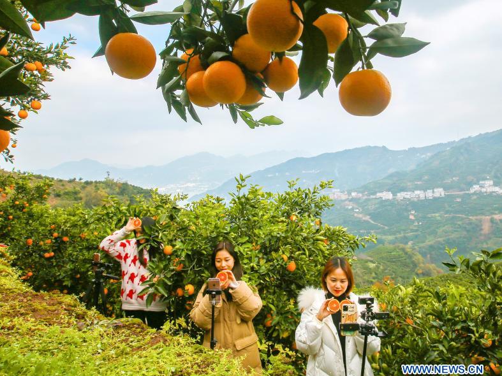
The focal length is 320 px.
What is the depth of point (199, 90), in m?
0.550
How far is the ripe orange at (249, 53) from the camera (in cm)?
48.2
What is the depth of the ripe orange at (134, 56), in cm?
52.5
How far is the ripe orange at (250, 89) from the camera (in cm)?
53.4
